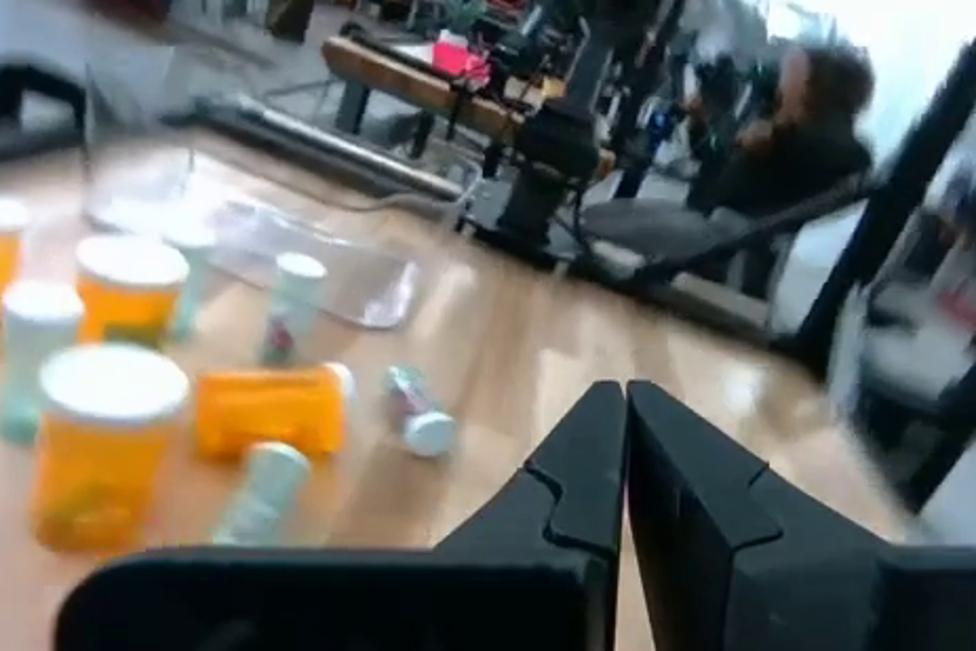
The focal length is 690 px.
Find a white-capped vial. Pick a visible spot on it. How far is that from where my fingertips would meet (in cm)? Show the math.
Where the fingertips would meet: pixel (634, 415), depth ≈ 11.0 cm
White-capped vial: pixel (41, 304), depth ≈ 27.3 cm
Ahead = object depth − fingertip depth = 27.3 − 11.0 = 16.3 cm
Right of the fingertips ≈ -22.4 cm
Down from the fingertips ≈ -1.6 cm
Straight-line distance = √(ahead² + right² + down²) = √(16.3² + (-22.4)² + (-1.6)²) = 27.7 cm
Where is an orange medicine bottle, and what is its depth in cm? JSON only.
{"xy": [256, 405], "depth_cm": 32.6}
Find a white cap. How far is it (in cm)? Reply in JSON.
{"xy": [114, 386], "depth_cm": 24.2}
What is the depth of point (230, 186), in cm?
60.6
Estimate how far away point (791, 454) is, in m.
0.580
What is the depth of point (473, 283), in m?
0.634
